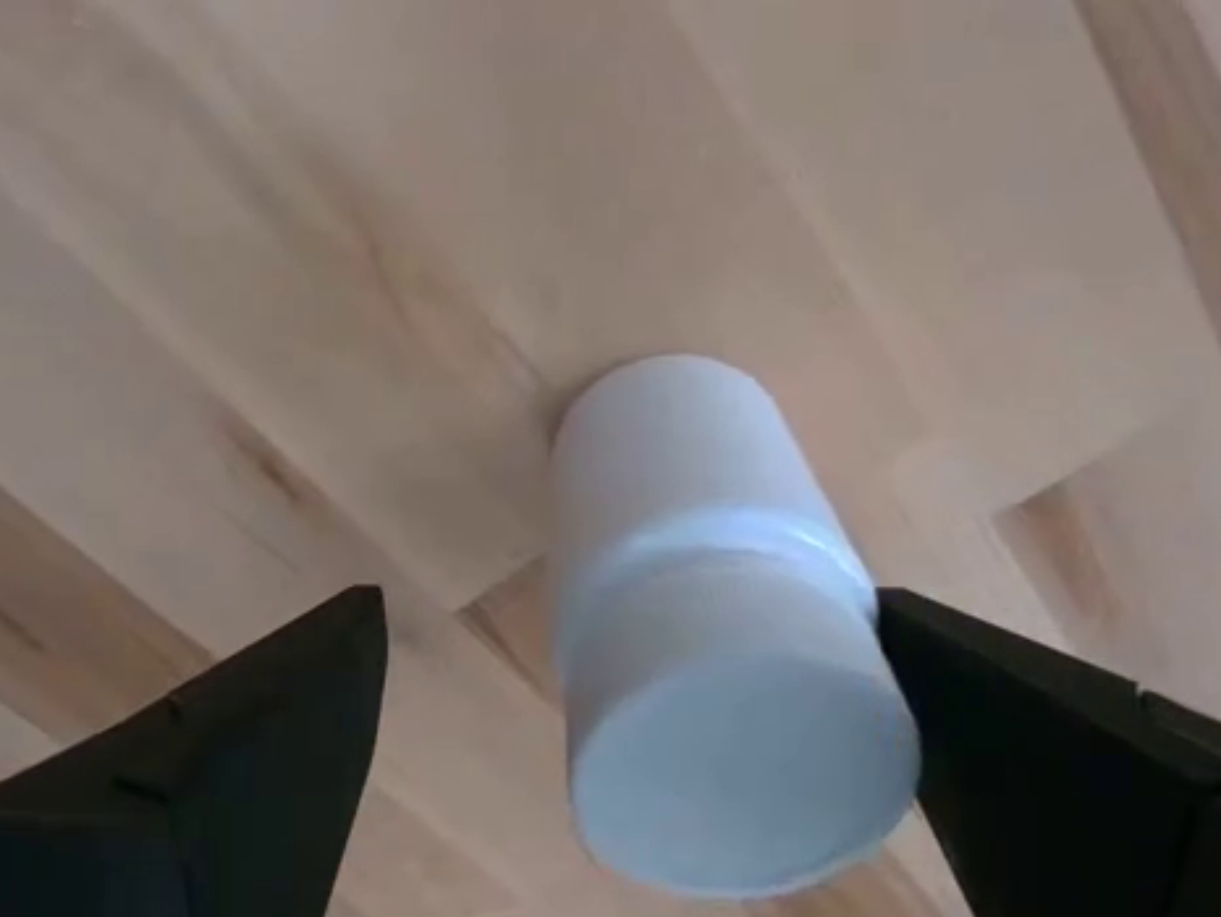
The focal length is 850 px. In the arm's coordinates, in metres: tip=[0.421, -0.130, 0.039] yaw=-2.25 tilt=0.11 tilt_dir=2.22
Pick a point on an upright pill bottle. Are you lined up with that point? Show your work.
Upright pill bottle: pixel (716, 630)
Going straight down, the gripper lands at: (637, 619)
Offset right in the image ≈ 0.005 m
Offset up in the image ≈ 0.016 m
Image right, in the arm's axes = (cos(yaw), sin(yaw)) = (cos(-2.25), sin(-2.25)) = (-0.628, -0.778)
Image up, in the arm's axes = (-sin(yaw), cos(yaw)) = (0.778, -0.628)
Move = offset right × image right + offset up × image up = 0.005 × (-0.628, -0.778) + 0.016 × (0.778, -0.628) = (0.009, -0.014) m
Goal = tip + move = (0.421, -0.130) + (0.009, -0.014) = (0.430, -0.144) m
Length of the move = √(0.009² + (-0.014)²) = 0.017 m
Lined up (within 0.02 m)? 0.017 < 0.02, so yes
